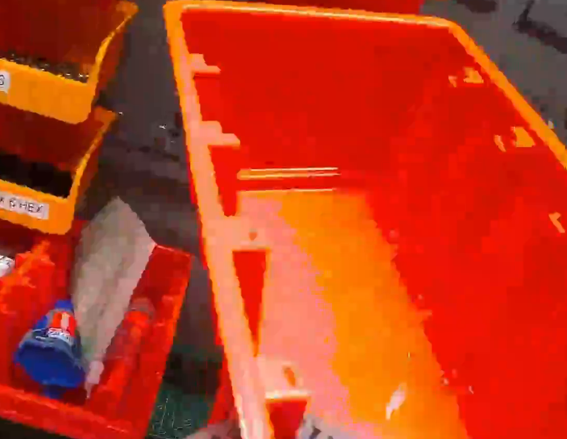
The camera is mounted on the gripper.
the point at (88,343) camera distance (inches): 11.2
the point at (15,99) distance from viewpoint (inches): 11.8
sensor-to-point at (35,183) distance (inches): 13.6
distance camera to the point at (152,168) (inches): 15.8
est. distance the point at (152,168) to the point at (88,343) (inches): 6.4
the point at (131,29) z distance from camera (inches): 14.3
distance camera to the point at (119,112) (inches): 15.1
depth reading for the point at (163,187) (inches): 16.1
